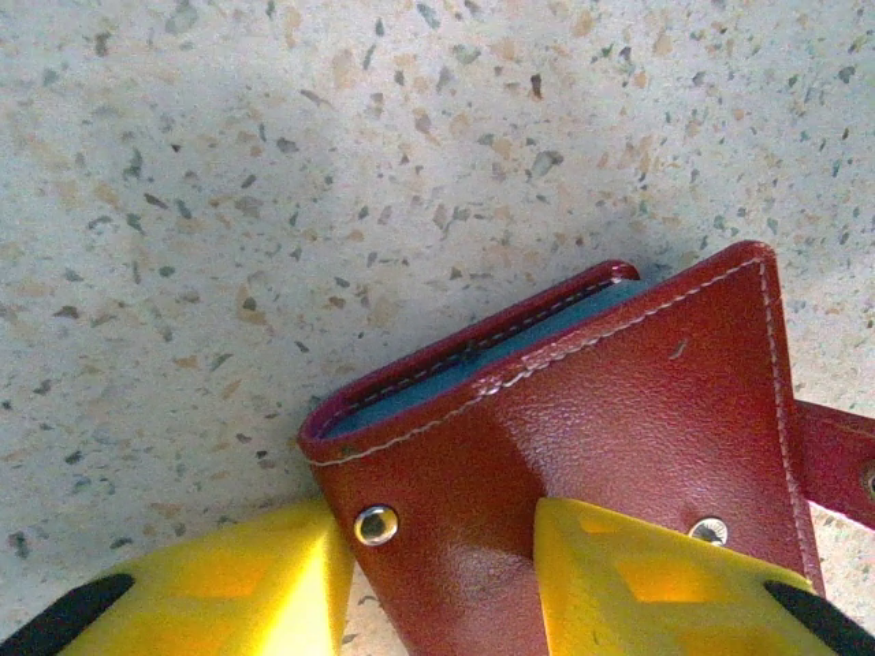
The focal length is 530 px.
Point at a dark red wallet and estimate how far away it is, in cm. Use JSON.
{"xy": [651, 410], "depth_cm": 8.9}
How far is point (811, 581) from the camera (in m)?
0.112
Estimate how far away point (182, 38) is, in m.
0.067
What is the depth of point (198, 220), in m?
0.073
